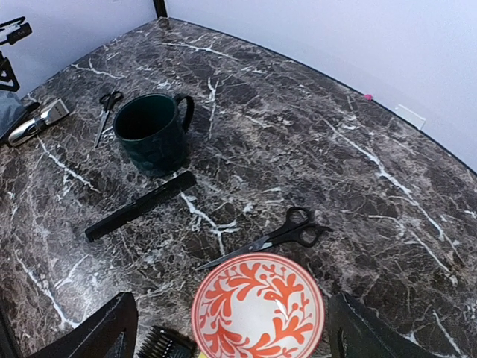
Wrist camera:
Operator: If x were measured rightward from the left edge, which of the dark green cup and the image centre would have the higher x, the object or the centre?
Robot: The centre
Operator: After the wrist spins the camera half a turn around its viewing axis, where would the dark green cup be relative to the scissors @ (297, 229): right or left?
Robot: Right
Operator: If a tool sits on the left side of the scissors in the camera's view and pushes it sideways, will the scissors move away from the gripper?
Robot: Yes
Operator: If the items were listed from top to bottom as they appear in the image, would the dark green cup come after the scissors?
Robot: No
